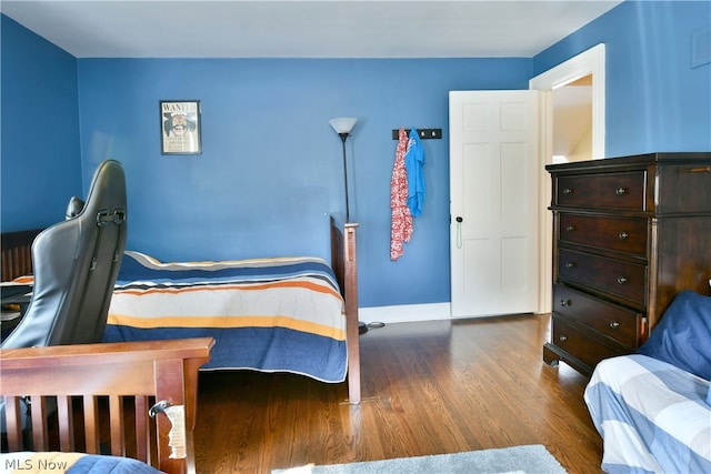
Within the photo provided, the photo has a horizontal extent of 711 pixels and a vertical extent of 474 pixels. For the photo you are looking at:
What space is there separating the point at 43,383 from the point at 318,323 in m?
1.48

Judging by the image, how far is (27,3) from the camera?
2814mm

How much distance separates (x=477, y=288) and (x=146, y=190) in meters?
3.02

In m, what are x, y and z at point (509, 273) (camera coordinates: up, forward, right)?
(-0.33, 4.20, 1.39)

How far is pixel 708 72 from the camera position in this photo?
2.40 metres

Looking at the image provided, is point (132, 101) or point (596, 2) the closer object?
point (596, 2)

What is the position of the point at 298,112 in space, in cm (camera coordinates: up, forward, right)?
(108, 404, -50)

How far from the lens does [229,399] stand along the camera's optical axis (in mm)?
2646

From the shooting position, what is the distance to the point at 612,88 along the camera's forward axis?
3.13m

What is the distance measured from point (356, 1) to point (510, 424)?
101 inches

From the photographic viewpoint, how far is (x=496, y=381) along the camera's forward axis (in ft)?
9.15

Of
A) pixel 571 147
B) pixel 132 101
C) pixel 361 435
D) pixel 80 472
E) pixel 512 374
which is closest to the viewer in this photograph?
pixel 80 472

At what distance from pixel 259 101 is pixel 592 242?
2.85 meters

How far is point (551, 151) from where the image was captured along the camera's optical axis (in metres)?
4.14

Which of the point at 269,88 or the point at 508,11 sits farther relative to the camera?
the point at 269,88

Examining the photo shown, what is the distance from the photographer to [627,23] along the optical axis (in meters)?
2.95

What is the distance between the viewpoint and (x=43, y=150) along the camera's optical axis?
3.40 meters

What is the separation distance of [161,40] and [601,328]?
3532mm

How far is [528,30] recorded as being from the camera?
3482 millimetres

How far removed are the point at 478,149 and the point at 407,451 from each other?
2.78 metres

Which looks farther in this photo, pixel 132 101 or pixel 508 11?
pixel 132 101

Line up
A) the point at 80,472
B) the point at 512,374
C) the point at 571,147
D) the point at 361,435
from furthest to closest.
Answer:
the point at 571,147 → the point at 512,374 → the point at 361,435 → the point at 80,472

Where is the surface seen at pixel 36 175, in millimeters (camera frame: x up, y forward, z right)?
(437, 3320, -2283)
